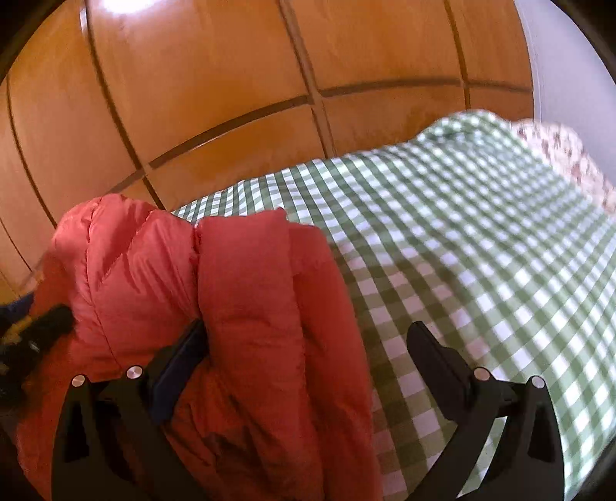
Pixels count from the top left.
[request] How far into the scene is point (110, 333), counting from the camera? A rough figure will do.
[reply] Around 4 in
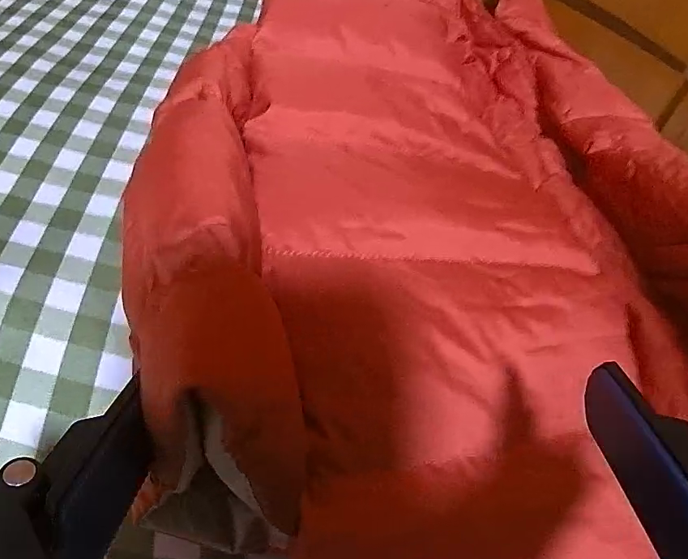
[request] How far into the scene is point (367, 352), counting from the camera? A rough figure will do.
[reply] Around 6 in
